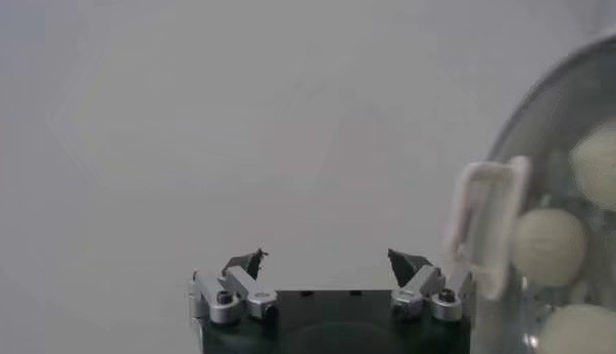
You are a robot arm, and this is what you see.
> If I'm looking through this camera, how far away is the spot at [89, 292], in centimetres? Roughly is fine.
~65 centimeters
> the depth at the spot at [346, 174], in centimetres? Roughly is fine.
~63 centimeters
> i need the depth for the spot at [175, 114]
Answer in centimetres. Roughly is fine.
~65 centimeters
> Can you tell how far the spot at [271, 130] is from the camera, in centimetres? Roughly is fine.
~64 centimeters
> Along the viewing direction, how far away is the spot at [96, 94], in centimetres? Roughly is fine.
~65 centimeters
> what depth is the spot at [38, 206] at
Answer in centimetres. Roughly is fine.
~65 centimeters
